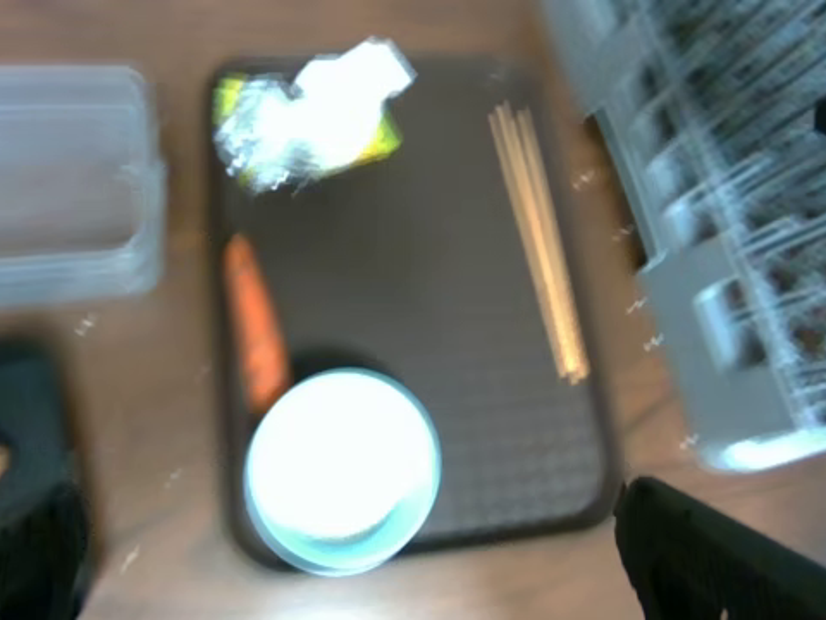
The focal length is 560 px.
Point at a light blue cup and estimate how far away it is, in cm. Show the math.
Location: (343, 457)
Endpoints: (274, 405), (408, 539)
Size in the image = √((408 - 274)² + (539 - 405)²) = 190 px
Real size ≈ 12.1 cm
Distance from the camera = focal length · real size / size in the image = 560 · 12.1 / 190 = 35.7 cm
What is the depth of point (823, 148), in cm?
52.0
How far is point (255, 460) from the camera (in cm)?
35.1
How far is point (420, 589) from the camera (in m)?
0.391
